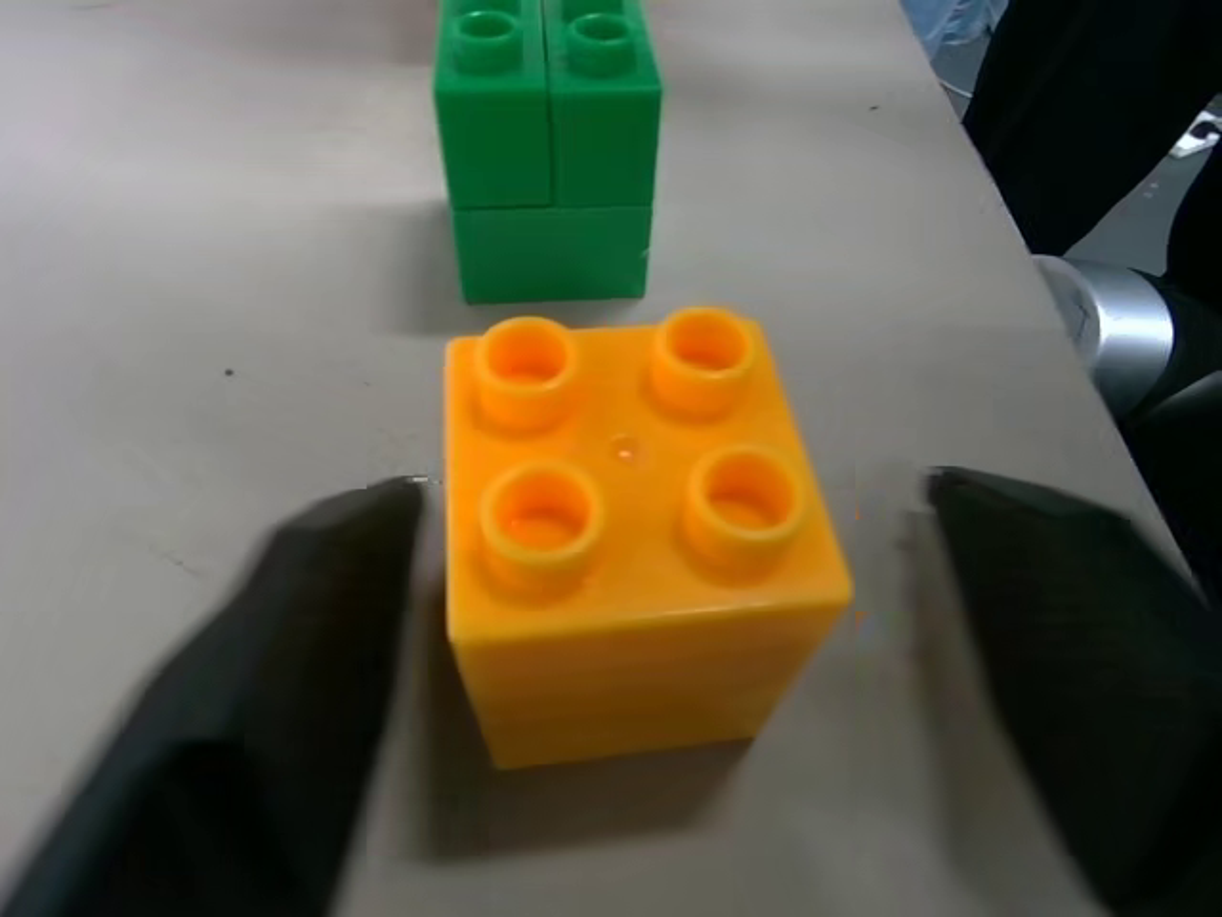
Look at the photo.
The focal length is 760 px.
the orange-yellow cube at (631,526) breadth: 34 mm
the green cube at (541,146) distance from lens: 104 mm
